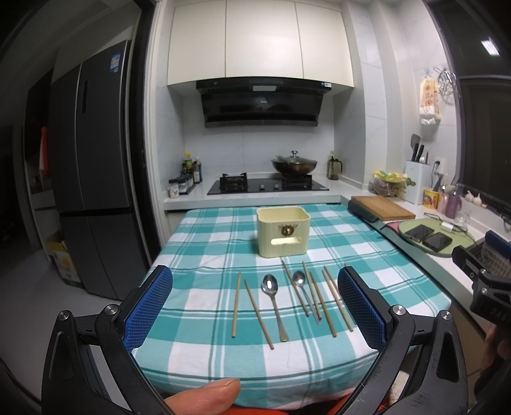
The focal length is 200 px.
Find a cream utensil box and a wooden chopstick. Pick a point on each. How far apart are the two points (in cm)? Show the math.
Cream utensil box: at (283, 226), depth ≈ 58.0 cm
Wooden chopstick: at (288, 273), depth ≈ 53.2 cm
Gap in the image plane ≈ 12.9 cm
Depth gap = 58.0 - 53.2 = 4.8 cm
Distance = √(gap in the image plane² + depth gap²) = √(12.9² + 4.8²) = 13.8 cm
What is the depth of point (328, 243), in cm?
68.2
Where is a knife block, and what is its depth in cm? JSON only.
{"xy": [419, 172], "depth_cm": 81.3}
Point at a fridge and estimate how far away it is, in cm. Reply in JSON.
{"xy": [102, 104], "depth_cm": 76.3}
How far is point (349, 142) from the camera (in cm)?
127.8
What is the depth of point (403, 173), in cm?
95.4
